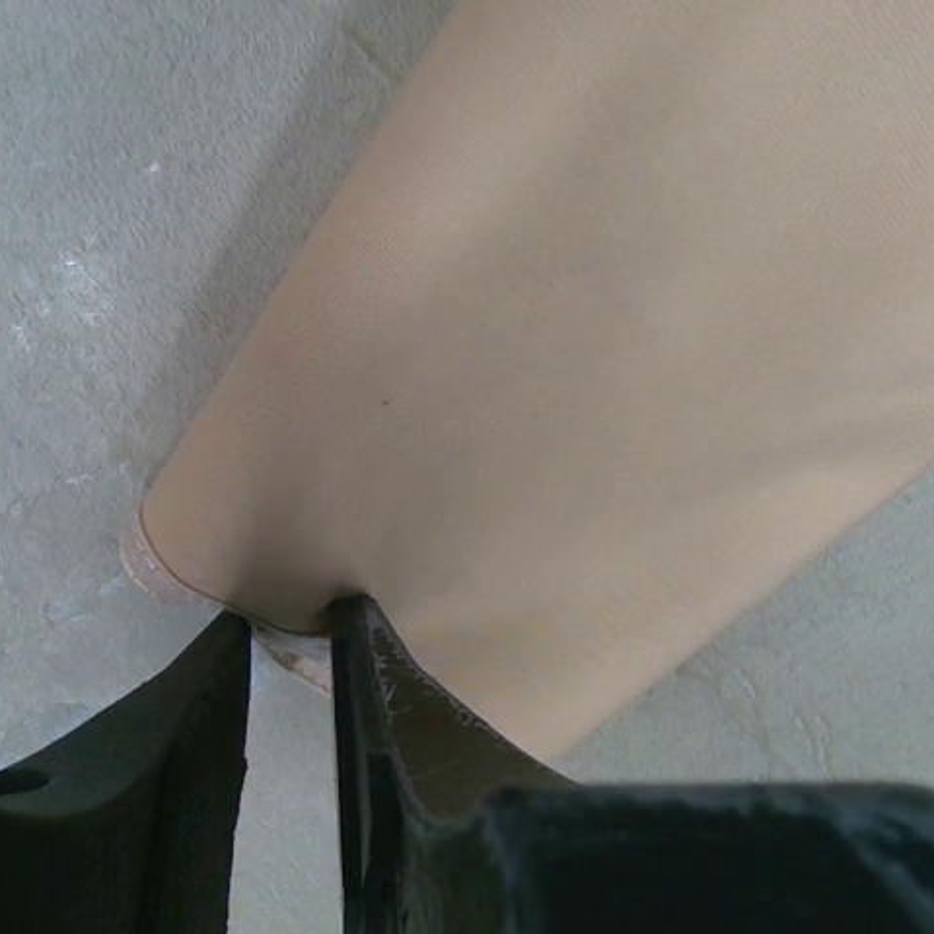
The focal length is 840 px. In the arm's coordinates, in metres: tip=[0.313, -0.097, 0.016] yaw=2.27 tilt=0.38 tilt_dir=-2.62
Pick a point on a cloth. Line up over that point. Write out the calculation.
Cloth: at (709, 228)
Where the gripper would land: (303, 616)
Error right in the image ≈ 0.049 m
Error up in the image ≈ 0.070 m
Image right, in the arm's axes = (cos(yaw), sin(yaw)) = (cos(2.27), sin(2.27)) = (-0.644, 0.765)
Image up, in the arm's axes = (-sin(yaw), cos(yaw)) = (-0.765, -0.644)
Move = error right * image right + error up * image up = 0.049 * (-0.644, 0.765) + 0.070 * (-0.765, -0.644) = (-0.085, -0.008) m
New position = tip + move = (0.313, -0.097) + (-0.085, -0.008) = (0.228, -0.105) m
Length of the move = sqrt((-0.085)^2 + (-0.008)^2) = 0.085 m
Lined up before moving (within 0.02 m)? 0.085 >= 0.02, so no
